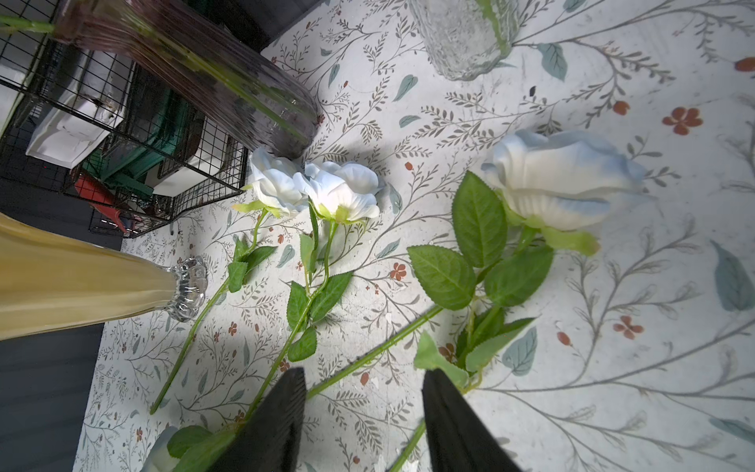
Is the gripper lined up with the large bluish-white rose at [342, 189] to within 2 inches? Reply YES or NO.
YES.

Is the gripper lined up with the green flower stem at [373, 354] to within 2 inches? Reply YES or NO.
NO.

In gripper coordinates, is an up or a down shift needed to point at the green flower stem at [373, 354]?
down

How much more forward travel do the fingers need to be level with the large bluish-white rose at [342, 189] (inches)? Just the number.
6.3

